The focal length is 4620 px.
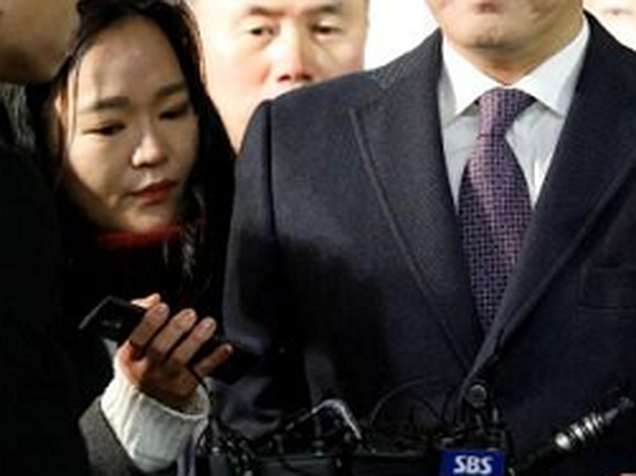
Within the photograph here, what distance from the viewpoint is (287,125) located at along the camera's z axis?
178 inches

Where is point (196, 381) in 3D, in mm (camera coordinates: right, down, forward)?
(-116, 137, 4416)

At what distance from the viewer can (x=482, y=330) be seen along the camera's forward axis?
14.1 feet

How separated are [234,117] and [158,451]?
192 centimetres

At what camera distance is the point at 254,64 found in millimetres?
6353

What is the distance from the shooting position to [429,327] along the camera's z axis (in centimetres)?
428

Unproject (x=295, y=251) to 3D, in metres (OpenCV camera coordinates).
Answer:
(-0.02, 0.01, 4.39)

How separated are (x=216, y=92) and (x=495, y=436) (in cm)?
246

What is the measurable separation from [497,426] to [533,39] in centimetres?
58

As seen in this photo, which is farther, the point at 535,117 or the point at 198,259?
the point at 198,259

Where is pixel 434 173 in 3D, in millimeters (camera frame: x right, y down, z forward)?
(110, -61, 4365)

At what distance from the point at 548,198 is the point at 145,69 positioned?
1.13 m

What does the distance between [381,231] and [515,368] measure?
0.71ft

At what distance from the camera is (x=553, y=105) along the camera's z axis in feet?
14.6

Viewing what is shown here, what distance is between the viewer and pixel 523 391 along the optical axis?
4210 mm

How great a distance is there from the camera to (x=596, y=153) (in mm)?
4342

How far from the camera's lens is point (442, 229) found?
433 centimetres

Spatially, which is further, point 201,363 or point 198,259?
point 198,259

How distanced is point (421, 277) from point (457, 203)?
136 mm

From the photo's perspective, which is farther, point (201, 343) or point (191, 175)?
point (191, 175)

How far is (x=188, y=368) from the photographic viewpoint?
4.32 metres
